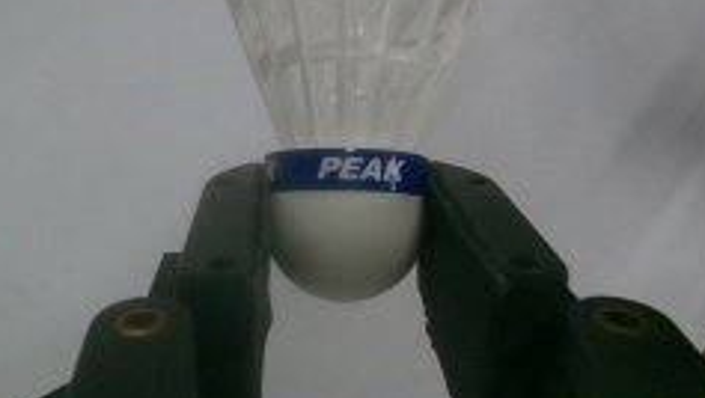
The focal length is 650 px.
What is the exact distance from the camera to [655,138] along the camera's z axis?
1.355ft

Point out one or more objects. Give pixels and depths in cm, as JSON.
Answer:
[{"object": "white shuttlecock", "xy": [352, 46], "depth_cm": 8.2}]

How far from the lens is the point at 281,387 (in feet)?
0.92

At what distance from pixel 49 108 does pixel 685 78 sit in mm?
386

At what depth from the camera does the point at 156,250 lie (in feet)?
0.89

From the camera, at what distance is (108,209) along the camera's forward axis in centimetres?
26.5

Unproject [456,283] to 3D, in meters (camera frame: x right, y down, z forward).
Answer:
(0.014, 0.011, 0.089)

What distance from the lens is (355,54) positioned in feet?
0.27

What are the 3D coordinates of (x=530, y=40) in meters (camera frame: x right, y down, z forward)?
(0.104, -0.094, 0.390)

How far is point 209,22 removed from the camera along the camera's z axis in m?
0.30

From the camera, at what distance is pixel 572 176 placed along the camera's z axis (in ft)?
1.24

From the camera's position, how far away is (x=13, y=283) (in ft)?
0.80

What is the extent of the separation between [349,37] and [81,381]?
51mm

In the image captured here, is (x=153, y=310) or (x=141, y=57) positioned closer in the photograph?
(x=153, y=310)

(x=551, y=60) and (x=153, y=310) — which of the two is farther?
(x=551, y=60)

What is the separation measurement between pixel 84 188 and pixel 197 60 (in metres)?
0.08

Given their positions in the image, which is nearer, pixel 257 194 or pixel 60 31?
pixel 257 194

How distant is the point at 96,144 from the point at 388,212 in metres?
0.21
